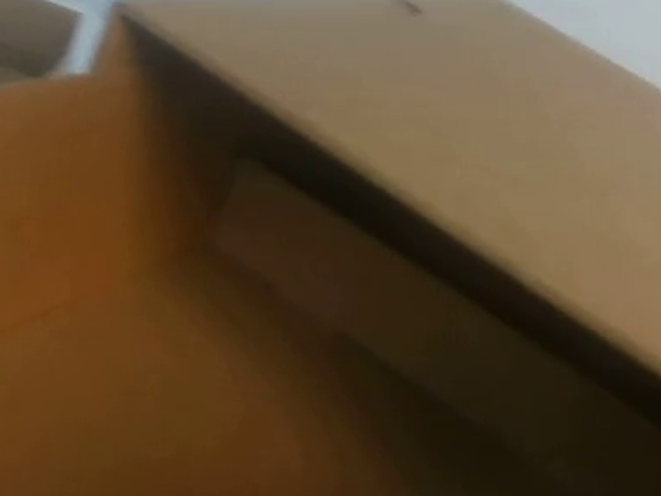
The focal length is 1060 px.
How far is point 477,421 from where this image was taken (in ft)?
1.583

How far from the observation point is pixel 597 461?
453 millimetres

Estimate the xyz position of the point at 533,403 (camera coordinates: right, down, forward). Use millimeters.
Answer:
(89, 68, 463)

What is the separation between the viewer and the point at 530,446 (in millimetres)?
469

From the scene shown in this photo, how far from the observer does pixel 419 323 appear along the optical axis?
48.5cm

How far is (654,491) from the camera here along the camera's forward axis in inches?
17.44

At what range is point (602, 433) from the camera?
45.0 centimetres

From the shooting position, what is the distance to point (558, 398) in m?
0.456

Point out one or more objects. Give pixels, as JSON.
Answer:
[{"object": "sleeve", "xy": [533, 148]}]

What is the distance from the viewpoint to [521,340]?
0.459 m
